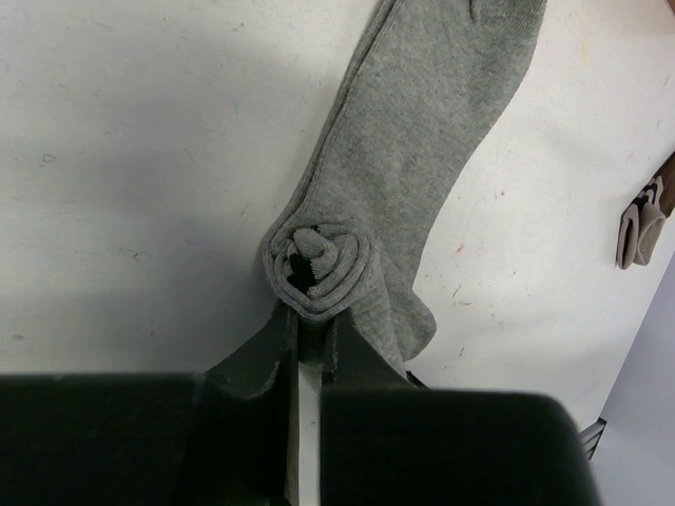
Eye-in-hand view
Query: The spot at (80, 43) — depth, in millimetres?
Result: 95 mm.
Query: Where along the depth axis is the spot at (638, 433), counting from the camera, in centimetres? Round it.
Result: 61 cm.
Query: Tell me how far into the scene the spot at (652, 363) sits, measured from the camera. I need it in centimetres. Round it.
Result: 59 cm.
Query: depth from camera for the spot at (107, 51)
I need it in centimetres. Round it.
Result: 10 cm.
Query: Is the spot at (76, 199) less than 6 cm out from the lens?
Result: Nope.
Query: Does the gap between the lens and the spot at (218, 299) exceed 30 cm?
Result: Nope.
